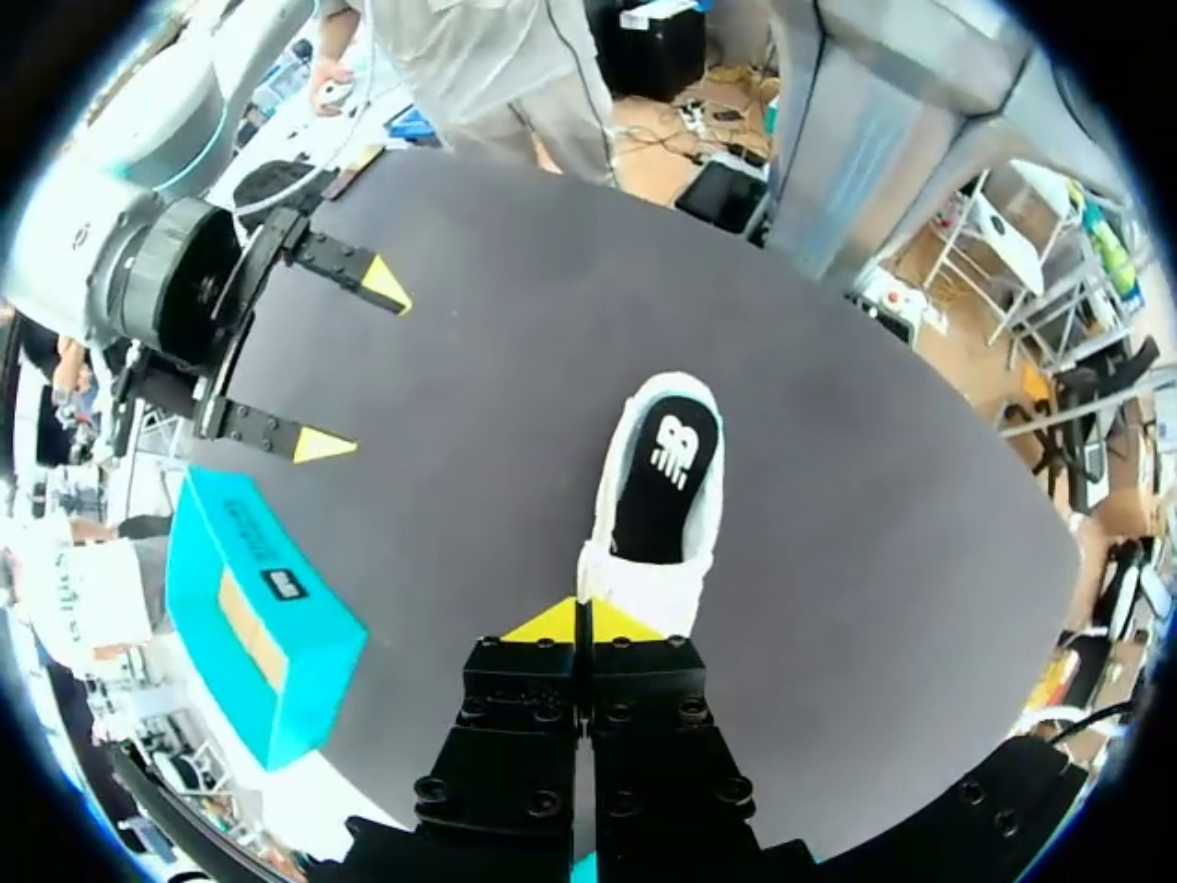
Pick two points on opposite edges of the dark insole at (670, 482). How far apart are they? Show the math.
True size ≈ 5.4 cm
Opposite edges: (631, 471), (698, 490)
Size in the image = √((698 − 631)² + (490 − 471)²) = 70 px
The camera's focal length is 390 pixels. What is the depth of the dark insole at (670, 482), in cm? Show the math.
Depth = focal length × true size ÷ size in the image = 390 × 5.4 ÷ 70 = 30.1 cm
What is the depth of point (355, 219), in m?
0.523
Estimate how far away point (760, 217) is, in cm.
83.8
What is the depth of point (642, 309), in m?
0.397
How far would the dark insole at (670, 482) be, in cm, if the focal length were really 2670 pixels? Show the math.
Depth = focal length × true size ÷ size in the image = 2670 × 5.4 ÷ 70 = 206.0 cm
